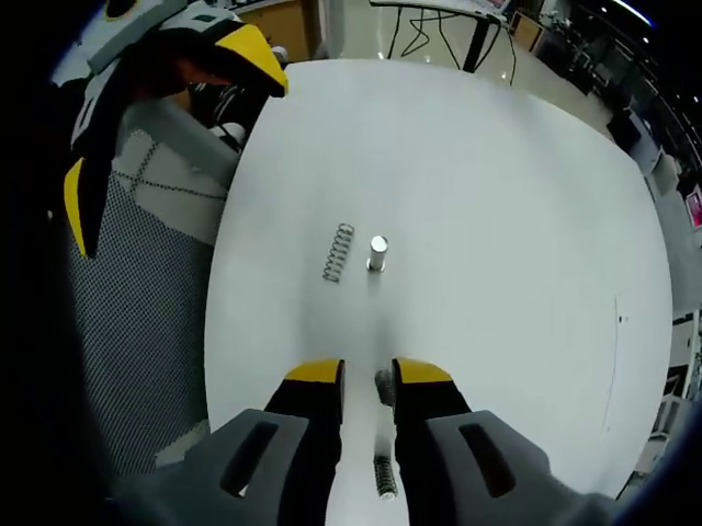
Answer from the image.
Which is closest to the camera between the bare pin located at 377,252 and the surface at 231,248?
bare pin located at 377,252

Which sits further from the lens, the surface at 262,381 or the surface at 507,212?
surface at 507,212

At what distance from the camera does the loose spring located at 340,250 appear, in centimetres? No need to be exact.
21

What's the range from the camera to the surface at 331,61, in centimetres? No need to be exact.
32

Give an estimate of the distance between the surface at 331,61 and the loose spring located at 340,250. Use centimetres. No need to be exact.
38

